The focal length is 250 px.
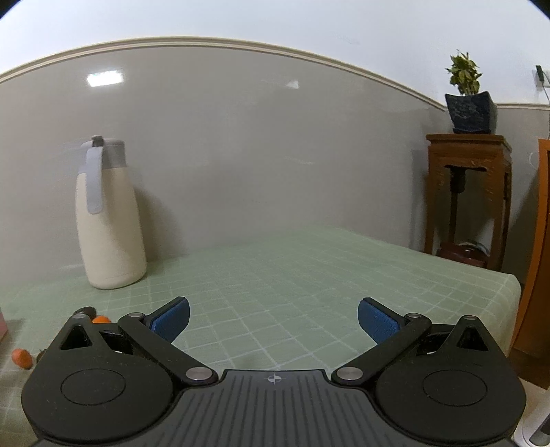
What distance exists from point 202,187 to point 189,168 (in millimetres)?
55

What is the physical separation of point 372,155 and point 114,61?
32.14 inches

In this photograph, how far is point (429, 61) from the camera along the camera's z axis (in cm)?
90.9

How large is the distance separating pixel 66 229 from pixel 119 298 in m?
0.260

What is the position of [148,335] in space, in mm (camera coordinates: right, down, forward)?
(-41, 33, 73)

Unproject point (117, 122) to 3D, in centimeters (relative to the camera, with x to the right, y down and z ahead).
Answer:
(-34.8, -25.4, 45.6)

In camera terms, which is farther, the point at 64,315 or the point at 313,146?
the point at 313,146

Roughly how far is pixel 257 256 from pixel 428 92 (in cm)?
112.9

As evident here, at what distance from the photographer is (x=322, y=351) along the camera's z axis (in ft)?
0.782

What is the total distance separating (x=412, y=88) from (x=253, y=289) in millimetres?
1052

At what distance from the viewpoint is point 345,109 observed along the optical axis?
71.5 centimetres

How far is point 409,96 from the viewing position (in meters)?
0.853

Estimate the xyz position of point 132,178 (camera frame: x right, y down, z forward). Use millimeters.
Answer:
(-312, -127, 497)

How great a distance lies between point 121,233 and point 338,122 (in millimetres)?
653

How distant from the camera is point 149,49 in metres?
0.446

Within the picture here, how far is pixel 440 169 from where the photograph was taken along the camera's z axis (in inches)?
29.99

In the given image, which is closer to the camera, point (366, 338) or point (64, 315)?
point (366, 338)

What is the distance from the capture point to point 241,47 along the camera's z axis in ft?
1.784

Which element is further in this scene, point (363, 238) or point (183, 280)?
point (363, 238)

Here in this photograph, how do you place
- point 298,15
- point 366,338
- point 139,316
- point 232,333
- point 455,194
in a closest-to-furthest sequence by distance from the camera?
1. point 139,316
2. point 366,338
3. point 232,333
4. point 298,15
5. point 455,194

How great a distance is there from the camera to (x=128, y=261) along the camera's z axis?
15.75 inches

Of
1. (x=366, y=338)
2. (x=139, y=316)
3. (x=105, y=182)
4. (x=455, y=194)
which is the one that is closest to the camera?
(x=139, y=316)

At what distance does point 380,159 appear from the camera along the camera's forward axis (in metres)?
0.813
